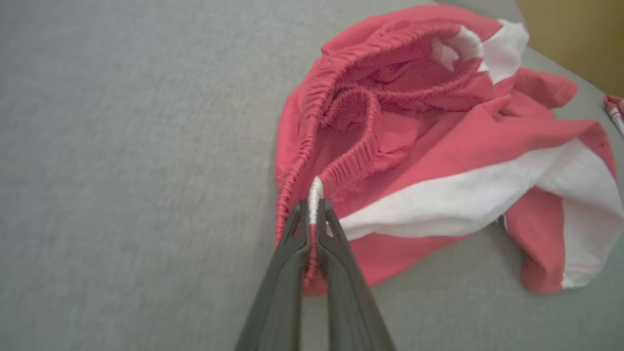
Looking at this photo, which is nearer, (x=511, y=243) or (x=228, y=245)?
(x=228, y=245)

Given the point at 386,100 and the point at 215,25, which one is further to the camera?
the point at 215,25

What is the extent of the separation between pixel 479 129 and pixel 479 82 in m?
0.04

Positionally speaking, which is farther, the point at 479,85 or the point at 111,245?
the point at 479,85

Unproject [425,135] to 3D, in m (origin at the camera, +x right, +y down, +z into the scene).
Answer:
(0.069, -0.031, 0.144)

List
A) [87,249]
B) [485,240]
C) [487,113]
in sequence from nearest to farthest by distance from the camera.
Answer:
1. [87,249]
2. [487,113]
3. [485,240]

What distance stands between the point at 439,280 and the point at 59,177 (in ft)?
0.66

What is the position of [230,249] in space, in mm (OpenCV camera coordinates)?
(-38, 30, 111)

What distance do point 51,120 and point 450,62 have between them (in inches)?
8.33

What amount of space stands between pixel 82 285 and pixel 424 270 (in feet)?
0.54

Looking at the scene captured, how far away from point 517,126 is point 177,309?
185 millimetres

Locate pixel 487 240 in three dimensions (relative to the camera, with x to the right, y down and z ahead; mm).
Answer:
(117, 36, 155)

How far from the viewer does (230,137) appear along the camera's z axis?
13.0 cm

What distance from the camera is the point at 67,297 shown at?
90 millimetres

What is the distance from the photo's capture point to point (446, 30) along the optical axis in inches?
4.71

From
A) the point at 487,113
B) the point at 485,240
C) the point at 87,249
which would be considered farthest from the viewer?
the point at 485,240

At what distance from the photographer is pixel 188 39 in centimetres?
14.8

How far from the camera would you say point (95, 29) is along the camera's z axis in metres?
0.13

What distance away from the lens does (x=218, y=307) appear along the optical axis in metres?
0.10

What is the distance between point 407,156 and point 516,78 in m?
0.12

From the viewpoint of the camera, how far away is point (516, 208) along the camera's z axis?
148 mm

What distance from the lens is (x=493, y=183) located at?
118 millimetres

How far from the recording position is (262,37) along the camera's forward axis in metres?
0.17
